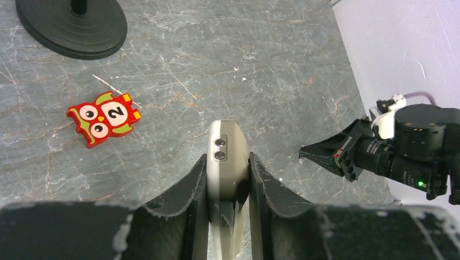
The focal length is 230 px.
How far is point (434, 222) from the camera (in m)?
0.033
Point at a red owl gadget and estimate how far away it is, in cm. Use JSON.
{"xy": [104, 117], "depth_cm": 27.0}
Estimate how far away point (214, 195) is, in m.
0.110
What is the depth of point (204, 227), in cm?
9.7
